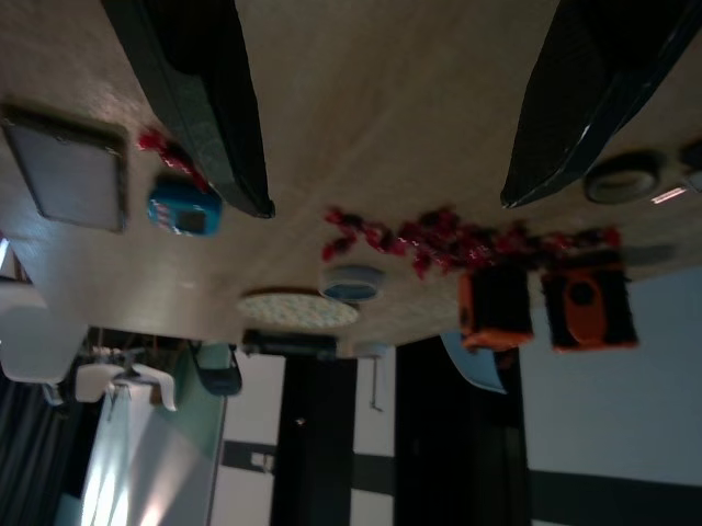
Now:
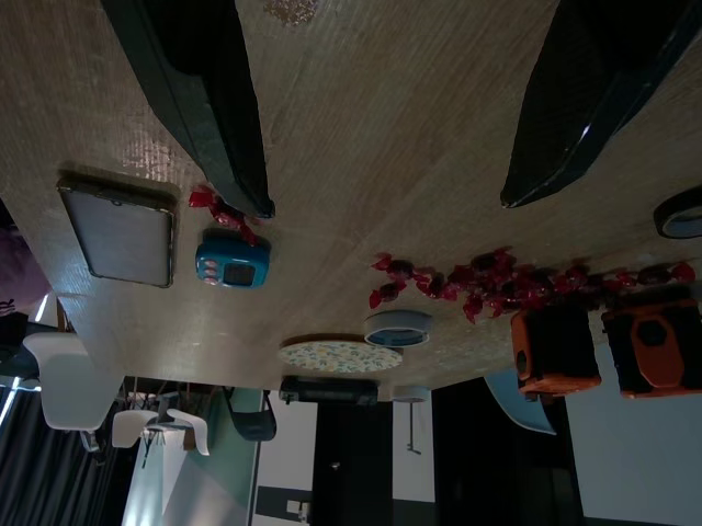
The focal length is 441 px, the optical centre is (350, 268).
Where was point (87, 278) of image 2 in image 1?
[38, 221]
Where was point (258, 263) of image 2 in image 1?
[210, 210]
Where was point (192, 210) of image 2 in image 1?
[142, 154]
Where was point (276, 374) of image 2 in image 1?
[237, 327]
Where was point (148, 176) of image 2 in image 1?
[95, 116]
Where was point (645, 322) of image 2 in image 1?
[577, 284]
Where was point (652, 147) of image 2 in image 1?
hidden
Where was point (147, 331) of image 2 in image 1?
[105, 279]
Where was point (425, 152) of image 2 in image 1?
[366, 105]
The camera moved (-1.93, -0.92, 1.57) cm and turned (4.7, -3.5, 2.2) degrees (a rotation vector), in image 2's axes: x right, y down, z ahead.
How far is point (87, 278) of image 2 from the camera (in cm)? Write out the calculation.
Match in image 1: (38, 221)
Lens distortion: small
Without the rotation = (38, 221) rotated by (-4.7, 3.5, -2.2) degrees = (77, 269)
Parallax in x = 77 − 87 = -10 px
Pixels from centre = 77 − 350 = -273 px
Depth = (focal length × move right − pixels from centre × move ahead) / parallax = (441 × (-1.93) − (-273) × 1.57) / (-10) = (-851.13 − (-428.61)) / (-10) = -422.52 / (-10) = 42.3 cm
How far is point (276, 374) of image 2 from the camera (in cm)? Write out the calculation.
Match in image 1: (237, 327)
Lens distortion: small
Without the rotation = (237, 327) rotated by (-4.7, 3.5, -2.2) degrees = (267, 367)
Parallax in x = 267 − 276 = -9 px, too small to triangulate
Estimated depth ≈ 82.0 cm
